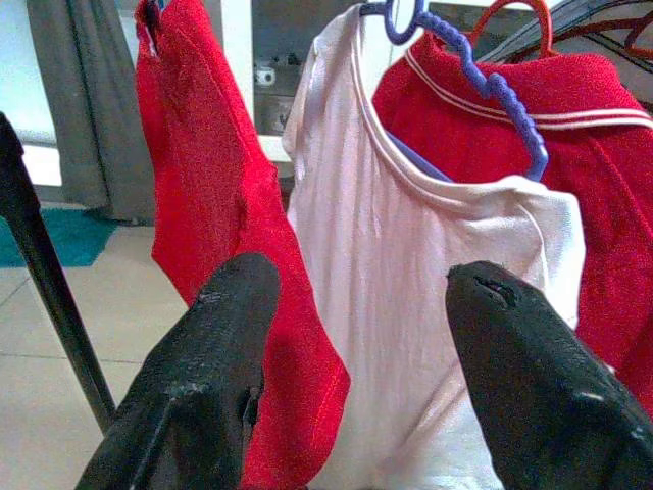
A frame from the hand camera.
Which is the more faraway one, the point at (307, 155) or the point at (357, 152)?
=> The point at (307, 155).
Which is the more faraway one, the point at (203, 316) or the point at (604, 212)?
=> The point at (604, 212).
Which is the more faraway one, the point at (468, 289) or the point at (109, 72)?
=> The point at (109, 72).
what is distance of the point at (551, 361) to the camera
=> Around 63 mm.
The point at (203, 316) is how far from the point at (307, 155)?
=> Around 376 mm.
